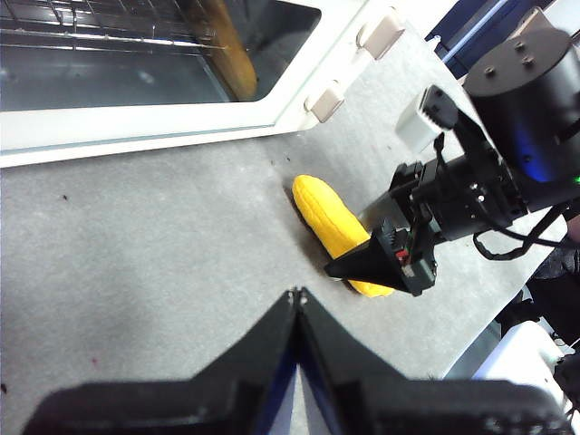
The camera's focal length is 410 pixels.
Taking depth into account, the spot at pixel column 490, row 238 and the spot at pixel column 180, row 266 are 18 inches apart.
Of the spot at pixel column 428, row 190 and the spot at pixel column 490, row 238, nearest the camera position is the spot at pixel column 428, row 190.
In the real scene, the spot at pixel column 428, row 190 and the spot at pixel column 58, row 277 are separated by 10 inches, point to point.
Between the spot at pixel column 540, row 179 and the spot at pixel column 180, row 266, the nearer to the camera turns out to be the spot at pixel column 540, row 179.
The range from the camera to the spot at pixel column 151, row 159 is 13 inches.
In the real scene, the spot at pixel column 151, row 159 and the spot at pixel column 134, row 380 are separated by 7 inches, point to point.
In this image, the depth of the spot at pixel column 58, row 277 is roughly 10 inches.
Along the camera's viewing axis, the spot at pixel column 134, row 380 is 9 inches out.
